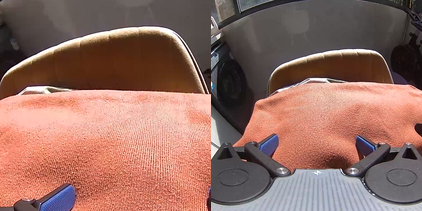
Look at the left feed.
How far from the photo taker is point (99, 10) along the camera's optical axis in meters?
1.214

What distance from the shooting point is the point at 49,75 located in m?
0.379

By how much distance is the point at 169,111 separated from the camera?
211 millimetres

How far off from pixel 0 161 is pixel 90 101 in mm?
128

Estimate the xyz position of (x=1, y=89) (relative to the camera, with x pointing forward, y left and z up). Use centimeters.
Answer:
(42.6, 23.4, 4.3)

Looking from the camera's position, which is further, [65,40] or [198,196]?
[65,40]

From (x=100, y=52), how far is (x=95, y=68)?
2.8cm

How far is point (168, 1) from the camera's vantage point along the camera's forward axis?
1106mm

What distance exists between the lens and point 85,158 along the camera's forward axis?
0.525 feet

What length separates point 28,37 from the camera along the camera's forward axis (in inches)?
54.24

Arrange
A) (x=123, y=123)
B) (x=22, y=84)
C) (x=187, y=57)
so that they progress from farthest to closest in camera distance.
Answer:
(x=22, y=84) > (x=187, y=57) > (x=123, y=123)

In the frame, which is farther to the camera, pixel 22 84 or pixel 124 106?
pixel 22 84

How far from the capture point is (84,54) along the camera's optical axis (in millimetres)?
356

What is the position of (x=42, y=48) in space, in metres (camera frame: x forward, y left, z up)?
(1.425, 0.462, 0.418)

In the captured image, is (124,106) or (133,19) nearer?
(124,106)

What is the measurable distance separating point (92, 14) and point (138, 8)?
0.284m

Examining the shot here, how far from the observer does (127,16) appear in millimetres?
1214

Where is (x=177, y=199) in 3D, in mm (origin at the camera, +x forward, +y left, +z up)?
(114, -44, -58)

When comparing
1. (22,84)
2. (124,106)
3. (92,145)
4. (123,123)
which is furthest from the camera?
(22,84)

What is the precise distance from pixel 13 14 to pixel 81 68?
124.9 cm

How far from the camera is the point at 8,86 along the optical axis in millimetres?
415

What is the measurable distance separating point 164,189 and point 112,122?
0.301 ft

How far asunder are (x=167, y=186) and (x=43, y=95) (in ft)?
0.718
